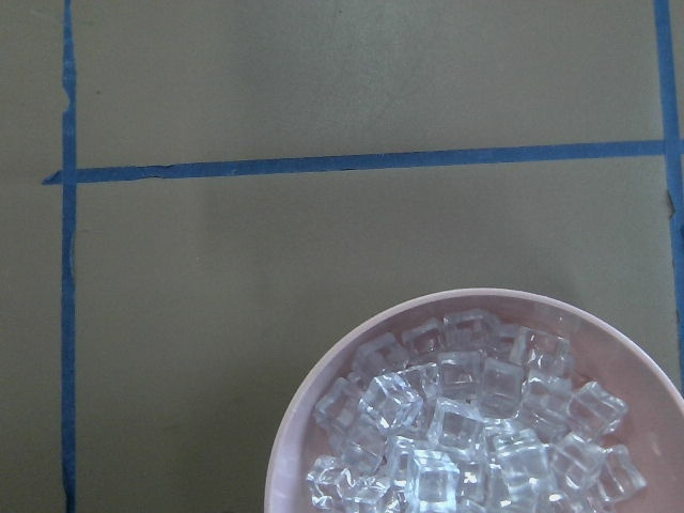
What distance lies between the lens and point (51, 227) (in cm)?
34.0

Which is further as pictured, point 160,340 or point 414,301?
point 160,340

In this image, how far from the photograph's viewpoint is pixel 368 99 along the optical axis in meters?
0.335

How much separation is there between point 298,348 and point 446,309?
11.6 cm

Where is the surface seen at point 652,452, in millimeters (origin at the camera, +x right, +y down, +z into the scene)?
(157, 100, 250)

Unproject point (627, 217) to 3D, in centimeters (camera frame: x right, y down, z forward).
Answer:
(18.6, -2.5, 32.3)

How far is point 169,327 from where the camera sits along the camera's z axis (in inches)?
13.13

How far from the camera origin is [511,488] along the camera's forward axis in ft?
0.857

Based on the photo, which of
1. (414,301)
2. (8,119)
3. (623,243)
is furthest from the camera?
(8,119)

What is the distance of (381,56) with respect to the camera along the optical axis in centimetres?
33.6

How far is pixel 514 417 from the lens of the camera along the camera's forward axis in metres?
0.263

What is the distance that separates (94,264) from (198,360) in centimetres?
9.7

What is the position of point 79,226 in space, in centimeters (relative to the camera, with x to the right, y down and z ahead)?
(-18.1, -2.0, 33.9)

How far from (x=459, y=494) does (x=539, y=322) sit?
99mm

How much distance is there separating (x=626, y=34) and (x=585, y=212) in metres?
0.124

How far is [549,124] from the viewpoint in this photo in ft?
1.078

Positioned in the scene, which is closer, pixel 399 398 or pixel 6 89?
pixel 399 398

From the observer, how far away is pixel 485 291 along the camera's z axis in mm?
229

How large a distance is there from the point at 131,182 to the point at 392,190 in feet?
0.586

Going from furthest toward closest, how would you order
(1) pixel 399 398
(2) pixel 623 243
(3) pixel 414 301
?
(2) pixel 623 243 → (1) pixel 399 398 → (3) pixel 414 301

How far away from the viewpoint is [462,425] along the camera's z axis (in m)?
0.261

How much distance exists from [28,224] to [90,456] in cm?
16.4

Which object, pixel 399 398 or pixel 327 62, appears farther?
pixel 327 62
